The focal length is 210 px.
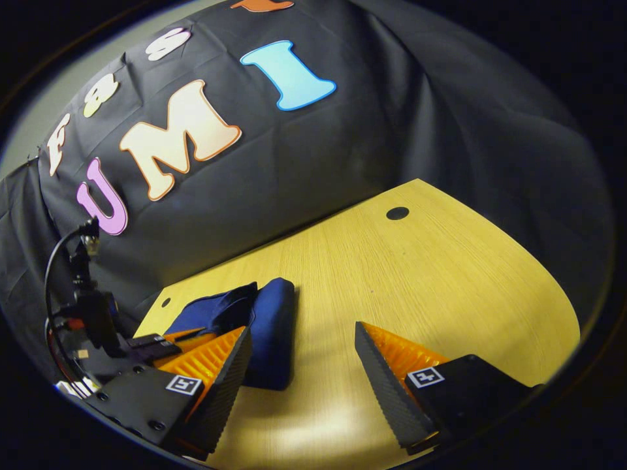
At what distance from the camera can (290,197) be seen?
58.3 centimetres

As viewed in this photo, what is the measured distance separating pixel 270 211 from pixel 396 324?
475 mm

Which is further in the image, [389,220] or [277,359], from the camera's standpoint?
[389,220]

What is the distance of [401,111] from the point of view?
48.0 centimetres

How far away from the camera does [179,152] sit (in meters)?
0.466

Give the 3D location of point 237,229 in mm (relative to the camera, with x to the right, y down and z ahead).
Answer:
(-232, -20, 613)

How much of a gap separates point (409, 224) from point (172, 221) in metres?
0.674

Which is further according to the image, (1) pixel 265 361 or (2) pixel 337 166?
(2) pixel 337 166

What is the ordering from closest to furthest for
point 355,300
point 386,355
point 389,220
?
point 386,355 < point 355,300 < point 389,220

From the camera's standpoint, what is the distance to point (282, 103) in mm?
435

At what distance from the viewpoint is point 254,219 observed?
60.3 cm

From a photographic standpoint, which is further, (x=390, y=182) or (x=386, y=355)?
(x=390, y=182)

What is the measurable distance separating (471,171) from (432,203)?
32.3 centimetres

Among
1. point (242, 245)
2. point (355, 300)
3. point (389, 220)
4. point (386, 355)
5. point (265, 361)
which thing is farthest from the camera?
point (242, 245)

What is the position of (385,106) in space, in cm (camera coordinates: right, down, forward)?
(21.0, -41.7, 46.6)

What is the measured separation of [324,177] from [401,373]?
1.810 ft

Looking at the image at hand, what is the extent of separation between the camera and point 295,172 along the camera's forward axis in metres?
0.544

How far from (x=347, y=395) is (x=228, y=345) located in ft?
0.606

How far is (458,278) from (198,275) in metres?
0.779

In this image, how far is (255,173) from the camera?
0.532 m

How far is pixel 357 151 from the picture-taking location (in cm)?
53.0

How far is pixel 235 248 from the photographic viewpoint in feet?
2.133

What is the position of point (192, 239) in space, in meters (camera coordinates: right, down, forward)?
(-0.394, 0.014, 0.609)
